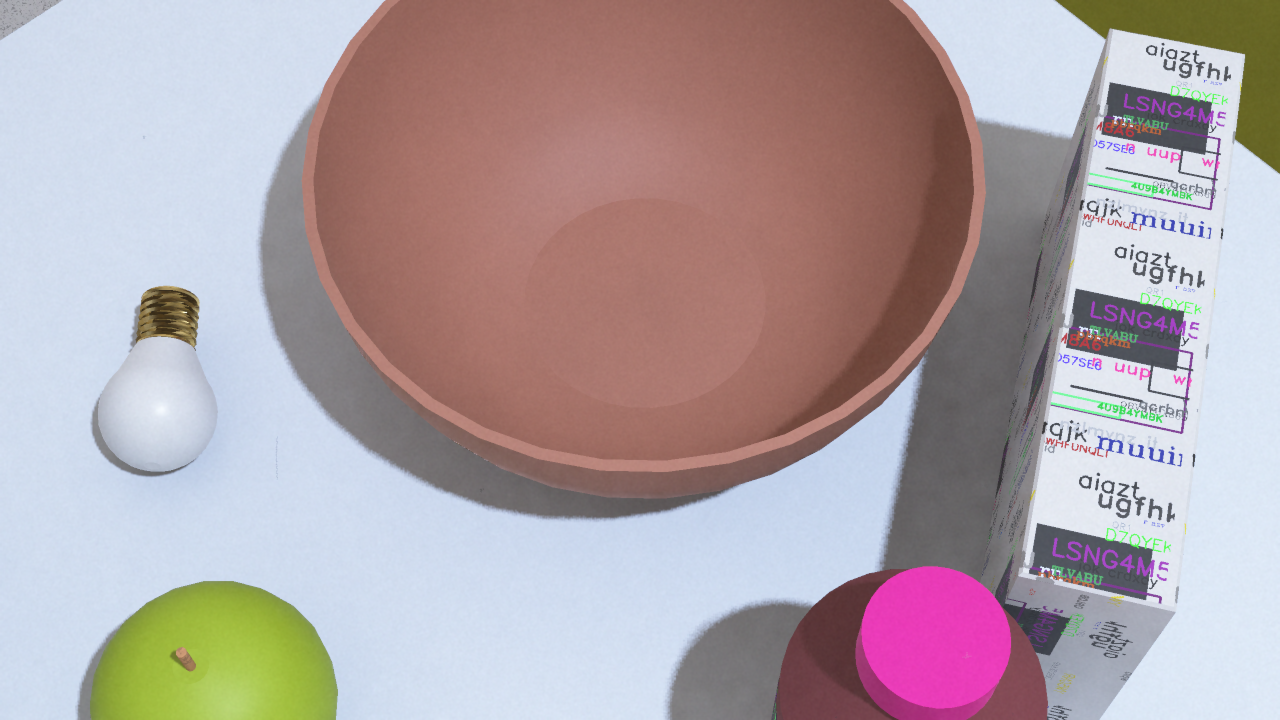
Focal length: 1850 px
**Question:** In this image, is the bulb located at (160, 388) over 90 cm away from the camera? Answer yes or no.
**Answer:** No.

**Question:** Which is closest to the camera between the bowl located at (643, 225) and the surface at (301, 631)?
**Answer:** The surface at (301, 631).

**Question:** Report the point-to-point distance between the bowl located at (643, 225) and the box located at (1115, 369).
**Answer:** 17.1 cm.

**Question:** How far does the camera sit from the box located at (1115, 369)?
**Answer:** 43.5 cm.

